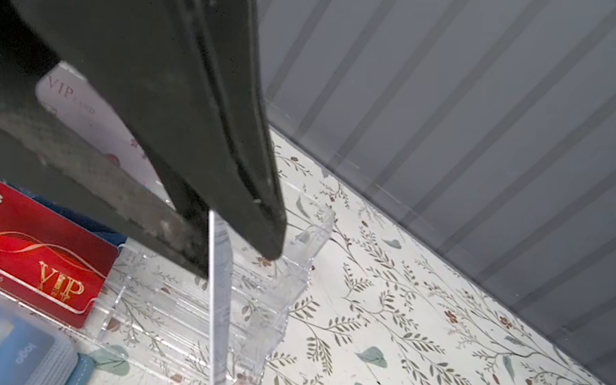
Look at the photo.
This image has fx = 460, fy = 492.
**What's the z-distance of the red VIP card located at (38, 263) from the camera? Measure in inches. Answer in a sentence.**
The red VIP card located at (38, 263) lies at roughly 9.6 in from the camera.

**Estimate how far the spot at (487, 178) lies from the spot at (103, 267) in the physical scene. Measure in inches. Answer in a sentence.**
The distance separating the spot at (103, 267) and the spot at (487, 178) is roughly 17.8 in.

**Estimate the true distance between the spot at (51, 150) and the red VIP card located at (38, 263). Measure in inches. Answer in a sentence.**
The 3D distance between the spot at (51, 150) and the red VIP card located at (38, 263) comes to 8.0 in.

**From the camera, how far is the spot at (392, 127)? Measure in inches. Answer in a sentence.**
The spot at (392, 127) has a depth from the camera of 22.7 in.

